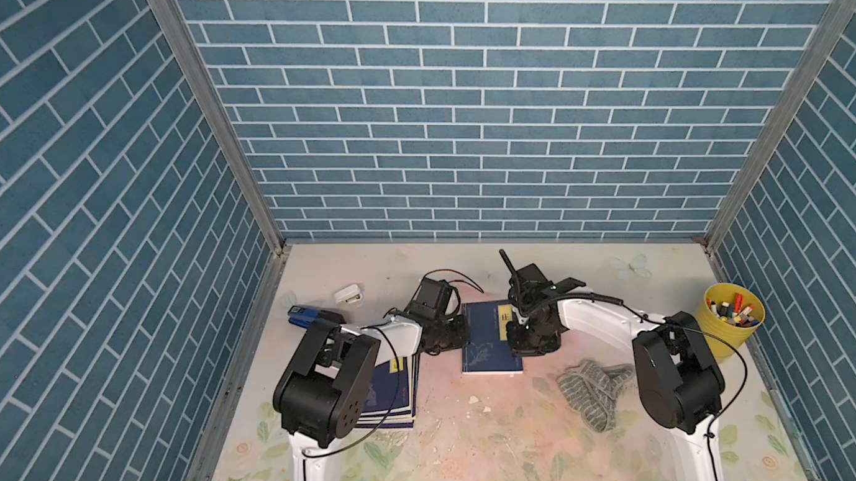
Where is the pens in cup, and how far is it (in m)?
(734, 313), 0.960 m
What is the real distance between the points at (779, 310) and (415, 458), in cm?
83.7
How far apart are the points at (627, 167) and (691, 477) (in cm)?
72.3
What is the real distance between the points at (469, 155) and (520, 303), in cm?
41.2
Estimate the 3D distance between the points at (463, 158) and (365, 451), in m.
0.675
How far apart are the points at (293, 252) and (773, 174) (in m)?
1.184
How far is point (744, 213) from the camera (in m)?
1.148
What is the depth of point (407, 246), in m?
1.222
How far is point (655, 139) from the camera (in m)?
1.039
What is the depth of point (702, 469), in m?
0.611
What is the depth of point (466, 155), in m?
1.075
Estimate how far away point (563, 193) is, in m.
1.156
